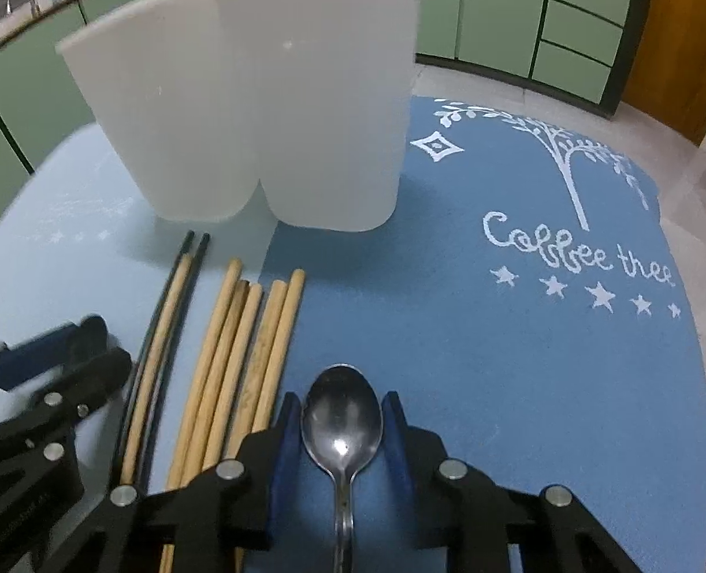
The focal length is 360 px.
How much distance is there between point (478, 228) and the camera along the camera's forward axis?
0.567 ft

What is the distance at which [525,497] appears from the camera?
6.7 cm

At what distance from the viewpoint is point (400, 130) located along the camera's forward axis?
0.136 m

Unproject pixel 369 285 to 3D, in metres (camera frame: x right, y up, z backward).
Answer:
(0.007, 0.000, -0.155)

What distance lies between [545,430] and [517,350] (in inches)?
1.40

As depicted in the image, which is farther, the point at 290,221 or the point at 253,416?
the point at 290,221

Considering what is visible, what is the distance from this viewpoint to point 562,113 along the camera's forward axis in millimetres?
1259

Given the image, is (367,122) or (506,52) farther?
(506,52)

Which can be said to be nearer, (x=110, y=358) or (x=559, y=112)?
(x=110, y=358)

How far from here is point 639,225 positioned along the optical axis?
0.177 meters

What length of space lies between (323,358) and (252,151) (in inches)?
3.81

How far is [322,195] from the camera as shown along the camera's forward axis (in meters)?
0.151

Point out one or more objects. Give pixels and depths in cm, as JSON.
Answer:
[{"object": "blue mat", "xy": [513, 344], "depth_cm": 13.7}, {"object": "metal spoon", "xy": [341, 425], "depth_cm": 11.7}]

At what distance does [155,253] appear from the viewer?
173 mm

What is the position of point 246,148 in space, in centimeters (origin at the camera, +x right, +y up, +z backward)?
(-4.6, 6.2, -14.5)

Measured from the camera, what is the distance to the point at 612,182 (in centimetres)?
20.0

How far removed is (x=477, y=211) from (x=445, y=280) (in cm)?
5.1

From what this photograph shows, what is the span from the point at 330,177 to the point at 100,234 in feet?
0.524
